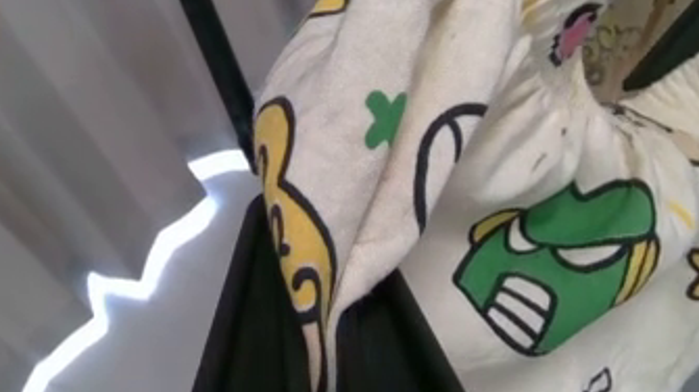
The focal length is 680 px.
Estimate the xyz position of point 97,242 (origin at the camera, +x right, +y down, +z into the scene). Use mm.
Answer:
(-560, 104, 1436)

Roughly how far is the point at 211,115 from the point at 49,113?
17.86 inches

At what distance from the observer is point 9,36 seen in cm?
113.7

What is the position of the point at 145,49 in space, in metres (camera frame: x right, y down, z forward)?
(-0.434, -0.312, 1.401)

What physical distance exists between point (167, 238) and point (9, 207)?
35.6 cm

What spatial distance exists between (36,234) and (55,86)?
31.2cm

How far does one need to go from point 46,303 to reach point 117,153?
360 mm

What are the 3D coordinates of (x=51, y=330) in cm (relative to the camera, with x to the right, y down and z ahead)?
(-64.2, 29.0, 137.4)

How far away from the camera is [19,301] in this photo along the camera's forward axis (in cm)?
132.7

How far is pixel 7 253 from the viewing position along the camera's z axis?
4.154 feet

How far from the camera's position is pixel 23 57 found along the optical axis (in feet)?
3.84

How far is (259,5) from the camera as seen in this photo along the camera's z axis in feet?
5.39

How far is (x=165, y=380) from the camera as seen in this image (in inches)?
49.59

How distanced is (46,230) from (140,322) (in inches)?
10.85

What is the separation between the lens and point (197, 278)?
4.605 feet

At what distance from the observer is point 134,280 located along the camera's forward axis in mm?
1425

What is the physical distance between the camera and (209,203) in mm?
1529
